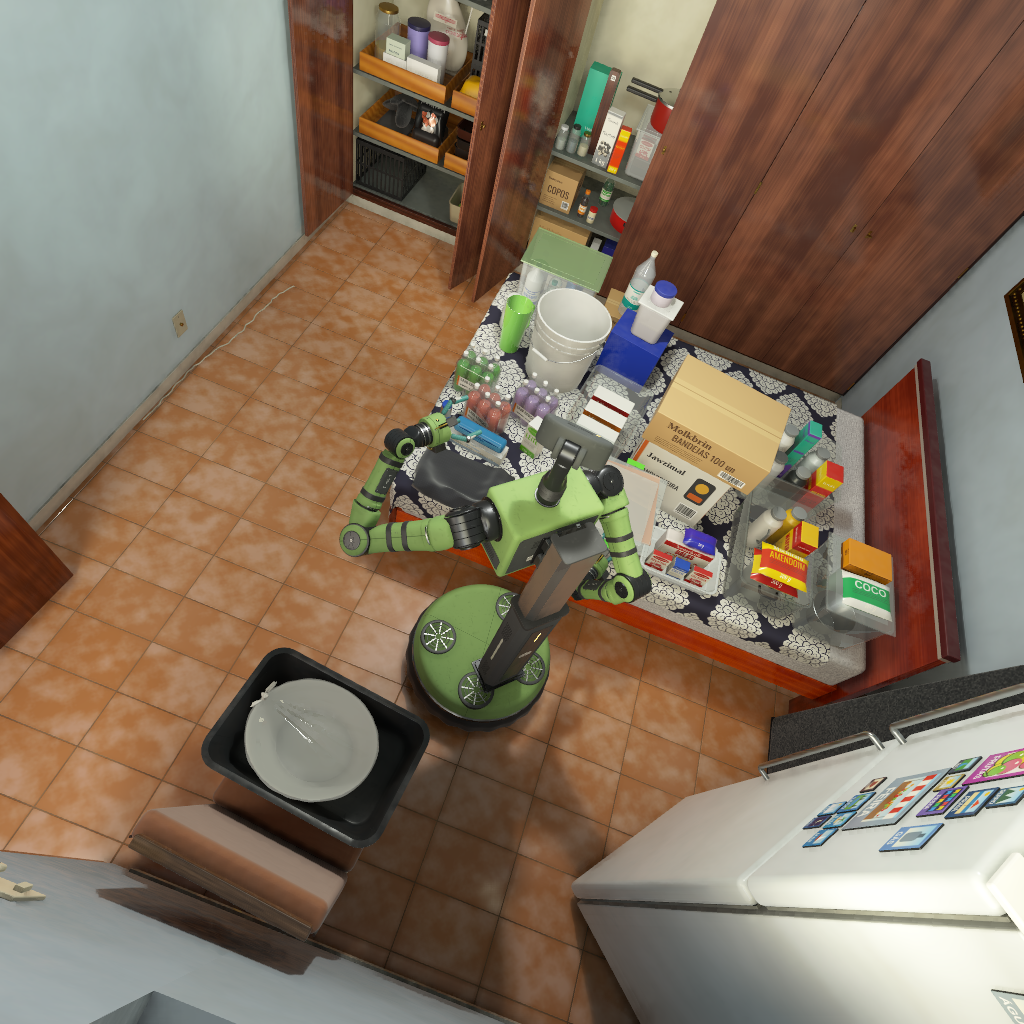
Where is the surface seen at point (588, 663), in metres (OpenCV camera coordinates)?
(0.335, 0.663, 2.690)

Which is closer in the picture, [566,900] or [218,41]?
[566,900]

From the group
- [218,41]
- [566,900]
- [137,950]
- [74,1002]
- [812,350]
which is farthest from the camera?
[812,350]

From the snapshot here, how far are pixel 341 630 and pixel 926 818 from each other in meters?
2.06

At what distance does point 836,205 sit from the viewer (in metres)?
3.04

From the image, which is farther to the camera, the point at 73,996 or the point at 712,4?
the point at 712,4

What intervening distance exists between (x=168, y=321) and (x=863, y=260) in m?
3.44

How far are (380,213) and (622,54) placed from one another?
167.0cm

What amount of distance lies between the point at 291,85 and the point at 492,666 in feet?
9.46

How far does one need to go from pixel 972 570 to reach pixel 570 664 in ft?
5.19

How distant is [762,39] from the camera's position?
2636 millimetres

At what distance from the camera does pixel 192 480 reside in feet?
8.96

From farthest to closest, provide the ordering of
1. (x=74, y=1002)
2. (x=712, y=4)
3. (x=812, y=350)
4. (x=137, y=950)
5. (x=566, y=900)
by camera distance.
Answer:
1. (x=812, y=350)
2. (x=712, y=4)
3. (x=566, y=900)
4. (x=137, y=950)
5. (x=74, y=1002)

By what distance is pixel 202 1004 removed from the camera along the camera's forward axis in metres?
0.81

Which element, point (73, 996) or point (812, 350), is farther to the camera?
point (812, 350)

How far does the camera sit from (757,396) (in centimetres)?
231.4

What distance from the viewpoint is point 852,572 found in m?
2.25

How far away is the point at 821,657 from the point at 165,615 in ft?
8.35

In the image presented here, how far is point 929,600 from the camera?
2.20 m

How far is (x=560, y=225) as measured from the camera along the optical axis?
3677mm

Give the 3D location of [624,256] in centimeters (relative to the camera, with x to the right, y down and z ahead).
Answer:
(66.0, -149.9, 360.5)

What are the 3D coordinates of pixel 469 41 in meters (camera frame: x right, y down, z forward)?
(-0.242, -2.676, 3.495)

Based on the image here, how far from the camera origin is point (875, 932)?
93.7 cm
